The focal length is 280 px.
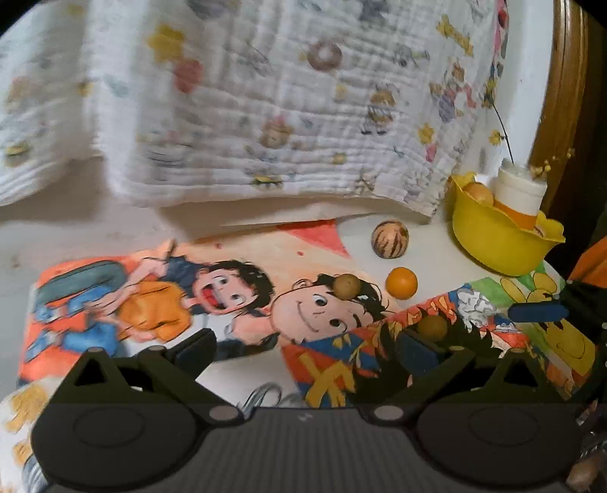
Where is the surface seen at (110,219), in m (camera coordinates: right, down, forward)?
(-0.202, -0.045, 0.236)

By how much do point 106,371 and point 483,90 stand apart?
0.465 metres

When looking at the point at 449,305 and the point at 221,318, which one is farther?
the point at 449,305

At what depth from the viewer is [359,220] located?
0.383m

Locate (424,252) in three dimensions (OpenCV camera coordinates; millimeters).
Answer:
(169, -15, 381)

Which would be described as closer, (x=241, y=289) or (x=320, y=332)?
(x=320, y=332)

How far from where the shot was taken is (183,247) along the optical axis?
0.291 m

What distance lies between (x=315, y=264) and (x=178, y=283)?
15.2cm

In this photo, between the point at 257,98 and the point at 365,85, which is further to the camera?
the point at 365,85

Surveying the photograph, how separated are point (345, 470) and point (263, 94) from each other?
25.1 cm

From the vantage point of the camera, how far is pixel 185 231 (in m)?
0.285

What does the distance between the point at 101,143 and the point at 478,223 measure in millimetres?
450

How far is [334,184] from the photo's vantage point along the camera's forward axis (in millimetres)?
300

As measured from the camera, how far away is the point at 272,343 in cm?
22.3

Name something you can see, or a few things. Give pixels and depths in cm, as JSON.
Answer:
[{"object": "striped round fruit", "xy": [389, 239], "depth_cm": 33.5}, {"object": "printed white cloth", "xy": [265, 114], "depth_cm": 22.0}, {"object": "pale fruit", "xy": [478, 192], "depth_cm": 34.6}, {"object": "yellow bowl", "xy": [497, 242], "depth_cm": 32.2}]

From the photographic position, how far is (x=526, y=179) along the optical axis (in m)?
0.285

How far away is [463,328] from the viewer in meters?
0.262

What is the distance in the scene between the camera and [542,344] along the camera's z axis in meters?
0.243
